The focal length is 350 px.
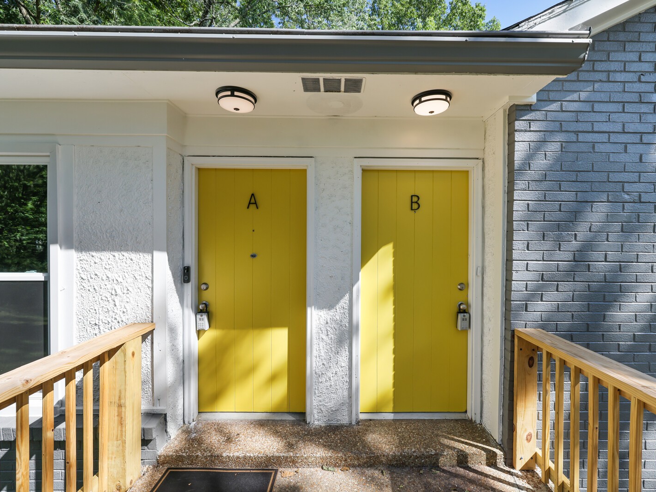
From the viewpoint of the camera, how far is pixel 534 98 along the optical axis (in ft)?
6.78

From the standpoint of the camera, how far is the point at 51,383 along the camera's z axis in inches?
62.9

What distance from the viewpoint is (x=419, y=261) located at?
2596 mm

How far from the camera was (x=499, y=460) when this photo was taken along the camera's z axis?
2.17m

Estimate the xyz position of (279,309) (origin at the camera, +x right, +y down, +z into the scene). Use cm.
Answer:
(-36, 48, 265)

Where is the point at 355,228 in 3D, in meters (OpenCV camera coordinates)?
(0.20, -0.13, 2.51)

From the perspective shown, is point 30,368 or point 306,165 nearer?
point 30,368

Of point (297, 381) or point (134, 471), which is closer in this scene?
point (134, 471)

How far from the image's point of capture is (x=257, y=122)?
8.24 feet

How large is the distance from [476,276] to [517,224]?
55 centimetres

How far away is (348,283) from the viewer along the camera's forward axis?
99.0 inches

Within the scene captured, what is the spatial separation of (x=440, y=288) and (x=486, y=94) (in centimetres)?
135

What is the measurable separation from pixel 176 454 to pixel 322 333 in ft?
3.87

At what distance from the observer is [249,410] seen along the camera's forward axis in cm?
268

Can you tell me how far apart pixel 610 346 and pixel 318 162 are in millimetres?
2249

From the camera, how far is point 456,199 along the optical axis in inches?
101

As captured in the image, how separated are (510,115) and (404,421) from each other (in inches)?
88.7

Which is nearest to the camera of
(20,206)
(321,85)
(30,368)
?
(30,368)

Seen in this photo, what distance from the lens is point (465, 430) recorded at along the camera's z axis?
7.93 feet

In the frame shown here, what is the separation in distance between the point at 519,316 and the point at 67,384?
8.12ft

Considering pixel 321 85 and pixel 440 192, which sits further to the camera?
pixel 440 192

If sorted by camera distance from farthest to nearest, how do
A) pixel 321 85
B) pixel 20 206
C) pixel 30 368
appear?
pixel 20 206, pixel 321 85, pixel 30 368

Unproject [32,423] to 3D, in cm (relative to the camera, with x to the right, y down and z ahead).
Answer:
(-180, 109, 222)
